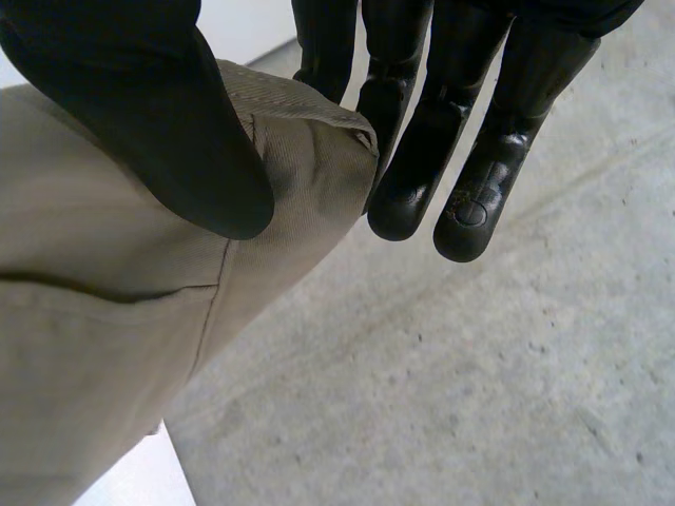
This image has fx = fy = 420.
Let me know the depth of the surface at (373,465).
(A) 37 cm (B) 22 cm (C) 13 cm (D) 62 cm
D

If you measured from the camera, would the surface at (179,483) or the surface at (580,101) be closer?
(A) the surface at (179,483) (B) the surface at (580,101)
A

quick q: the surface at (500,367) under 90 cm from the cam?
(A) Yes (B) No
A

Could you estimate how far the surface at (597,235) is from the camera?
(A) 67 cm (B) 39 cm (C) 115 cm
A

